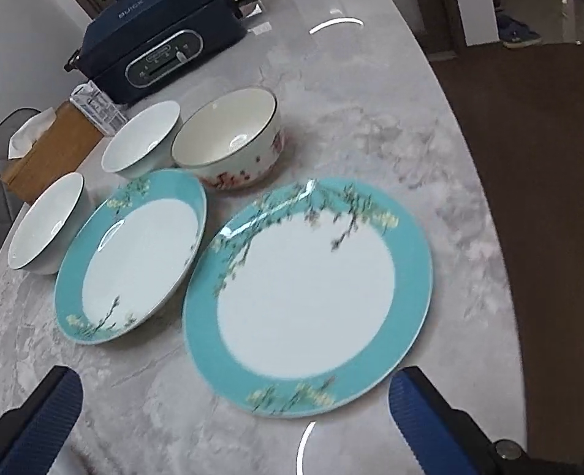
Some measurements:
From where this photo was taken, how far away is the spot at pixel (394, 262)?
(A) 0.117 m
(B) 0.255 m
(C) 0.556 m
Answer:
B
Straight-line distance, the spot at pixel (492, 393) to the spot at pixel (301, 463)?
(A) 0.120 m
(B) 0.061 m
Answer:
A
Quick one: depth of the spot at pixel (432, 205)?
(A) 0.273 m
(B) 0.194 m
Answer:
A
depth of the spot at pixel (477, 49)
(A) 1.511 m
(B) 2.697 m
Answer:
A
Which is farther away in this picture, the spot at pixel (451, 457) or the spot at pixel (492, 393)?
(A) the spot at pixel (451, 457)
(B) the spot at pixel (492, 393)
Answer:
B
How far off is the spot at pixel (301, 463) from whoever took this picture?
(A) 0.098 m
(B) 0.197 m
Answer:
B
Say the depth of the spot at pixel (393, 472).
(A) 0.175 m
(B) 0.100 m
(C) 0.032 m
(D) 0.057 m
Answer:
A
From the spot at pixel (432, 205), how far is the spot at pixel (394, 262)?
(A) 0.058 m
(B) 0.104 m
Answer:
A
